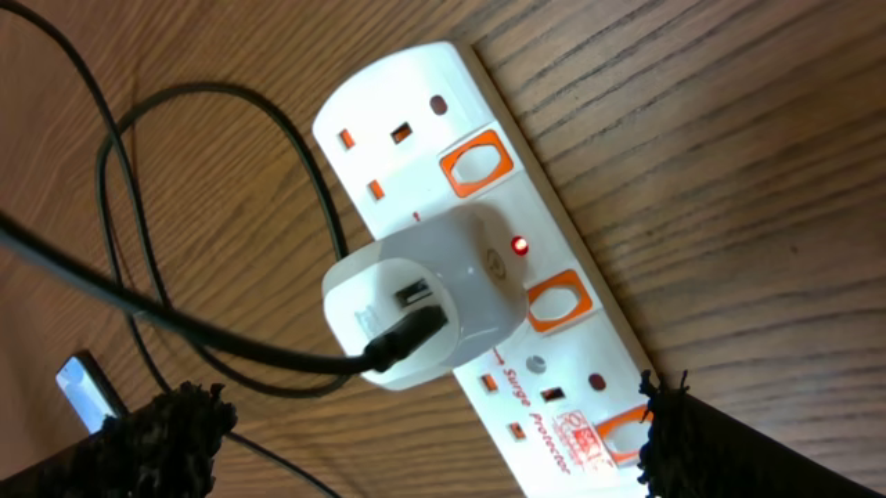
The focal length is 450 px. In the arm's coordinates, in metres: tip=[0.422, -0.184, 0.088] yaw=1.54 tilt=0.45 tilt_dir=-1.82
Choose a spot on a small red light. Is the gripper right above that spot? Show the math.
Small red light: pixel (518, 242)
Spot straight below the gripper: (501, 324)
Offset right in the picture ≈ -0.004 m
Offset up in the picture ≈ 0.016 m
Picture right, in the arm's axes = (cos(yaw), sin(yaw)) = (cos(1.54), sin(1.54)) = (0.031, 1.000)
Picture up, in the arm's axes = (-sin(yaw), cos(yaw)) = (-1.000, 0.031)
Move = offset right · picture right + offset up · picture up = -0.004 · (0.031, 1.000) + 0.016 · (-1.000, 0.031) = (-0.016, -0.004) m
Target = tip + move = (0.422, -0.184) + (-0.016, -0.004) = (0.406, -0.188) m
Distance to move = √((-0.016)² + (-0.004)²) = 0.016 m
Lined up (within 0.02 m)? 0.016 < 0.02, so yes
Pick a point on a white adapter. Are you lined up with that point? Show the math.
White adapter: pixel (440, 264)
Spot straight below the gripper: (501, 324)
Offset right in the picture ≈ -0.018 m
Offset up in the picture ≈ 0.017 m
Picture right, in the arm's axes = (cos(yaw), sin(yaw)) = (cos(1.54), sin(1.54)) = (0.031, 1.000)
Picture up, in the arm's axes = (-sin(yaw), cos(yaw)) = (-1.000, 0.031)
Move = offset right · picture right + offset up · picture up = -0.018 · (0.031, 1.000) + 0.017 · (-1.000, 0.031) = (-0.018, -0.017) m
Target = tip + move = (0.422, -0.184) + (-0.018, -0.017) = (0.404, -0.201) m
Distance to move = √((-0.018)² + (-0.017)²) = 0.025 m
Lined up (within 0.02 m)? 0.025 ≥ 0.02, so no
